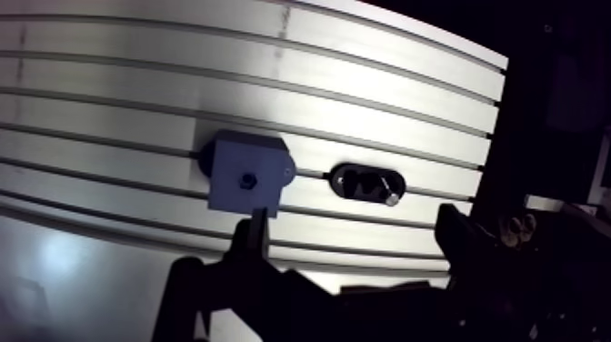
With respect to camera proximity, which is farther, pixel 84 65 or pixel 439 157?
pixel 439 157

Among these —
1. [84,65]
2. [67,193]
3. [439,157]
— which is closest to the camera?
[84,65]

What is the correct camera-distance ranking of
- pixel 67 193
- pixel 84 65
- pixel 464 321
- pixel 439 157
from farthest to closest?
pixel 439 157 → pixel 67 193 → pixel 84 65 → pixel 464 321

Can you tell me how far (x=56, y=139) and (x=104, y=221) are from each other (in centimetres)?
12.7

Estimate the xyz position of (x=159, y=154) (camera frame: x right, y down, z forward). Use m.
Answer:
(-0.161, -0.025, 0.403)

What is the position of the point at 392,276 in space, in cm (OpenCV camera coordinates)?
(14.7, 15.0, 48.3)

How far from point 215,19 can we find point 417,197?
0.351 metres

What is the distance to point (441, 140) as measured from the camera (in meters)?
0.446

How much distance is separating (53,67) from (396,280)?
560 mm

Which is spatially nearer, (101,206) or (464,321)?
(464,321)

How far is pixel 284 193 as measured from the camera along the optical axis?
437 mm

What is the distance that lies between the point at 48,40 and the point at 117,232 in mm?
273

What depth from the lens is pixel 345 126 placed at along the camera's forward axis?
423 millimetres

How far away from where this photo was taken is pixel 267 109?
0.405 meters

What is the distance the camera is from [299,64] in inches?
15.56

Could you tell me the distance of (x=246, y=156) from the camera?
1.139 feet

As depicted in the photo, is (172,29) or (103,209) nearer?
(172,29)

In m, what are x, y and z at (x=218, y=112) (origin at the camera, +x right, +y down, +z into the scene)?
(-0.086, -0.073, 0.399)

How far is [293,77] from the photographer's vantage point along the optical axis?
0.398 metres

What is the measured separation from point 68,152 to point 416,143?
458 mm

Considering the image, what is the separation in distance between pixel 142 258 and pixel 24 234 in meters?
0.194

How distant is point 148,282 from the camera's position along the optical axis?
17.13 inches

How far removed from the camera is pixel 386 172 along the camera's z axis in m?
0.438
